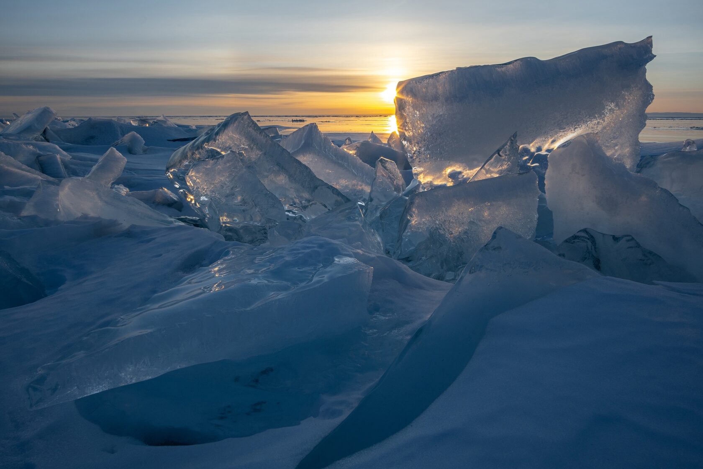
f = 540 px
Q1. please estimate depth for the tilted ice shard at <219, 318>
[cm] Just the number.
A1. 137

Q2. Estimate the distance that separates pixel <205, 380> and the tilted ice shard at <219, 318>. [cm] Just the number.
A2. 16

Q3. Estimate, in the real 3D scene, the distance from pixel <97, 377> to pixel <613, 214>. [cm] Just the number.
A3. 173

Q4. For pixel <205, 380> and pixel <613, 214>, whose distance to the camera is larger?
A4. pixel <613, 214>

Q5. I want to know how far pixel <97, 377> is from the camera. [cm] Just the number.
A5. 126

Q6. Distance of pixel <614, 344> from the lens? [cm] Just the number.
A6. 118

